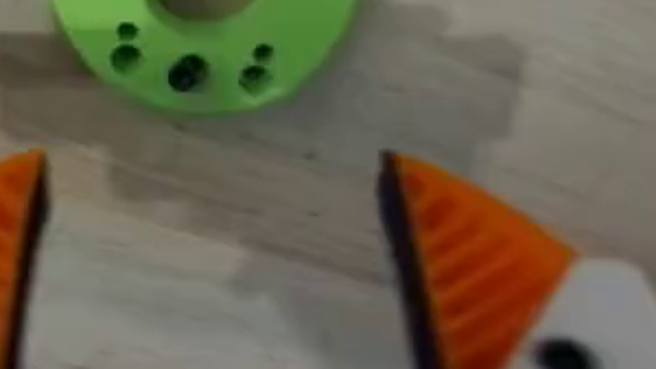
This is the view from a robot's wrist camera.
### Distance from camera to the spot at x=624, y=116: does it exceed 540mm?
No

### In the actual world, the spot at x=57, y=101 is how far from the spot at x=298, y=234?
98mm

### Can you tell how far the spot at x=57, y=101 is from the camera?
250mm

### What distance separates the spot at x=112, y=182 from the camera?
268mm

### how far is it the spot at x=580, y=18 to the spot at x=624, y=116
42mm

